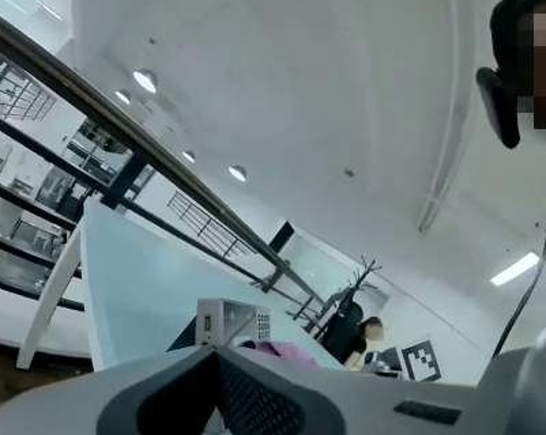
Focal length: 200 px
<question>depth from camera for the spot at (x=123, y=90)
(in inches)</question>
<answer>181.6 in.</answer>
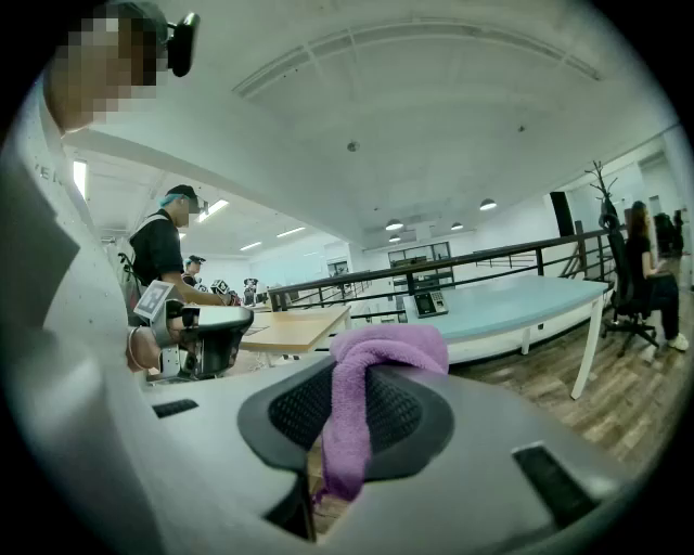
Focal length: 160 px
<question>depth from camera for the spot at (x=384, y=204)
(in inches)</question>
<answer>199.5 in.</answer>
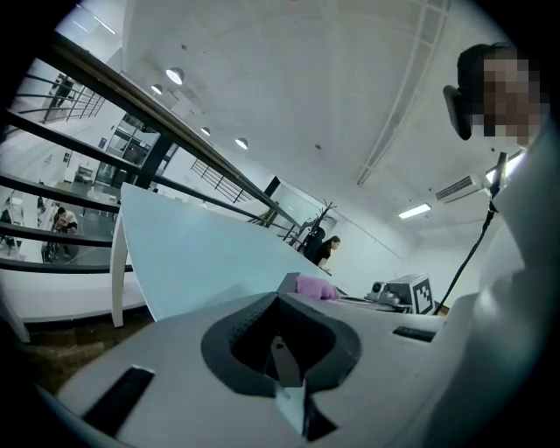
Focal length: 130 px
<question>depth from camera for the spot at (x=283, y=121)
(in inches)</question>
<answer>130.2 in.</answer>
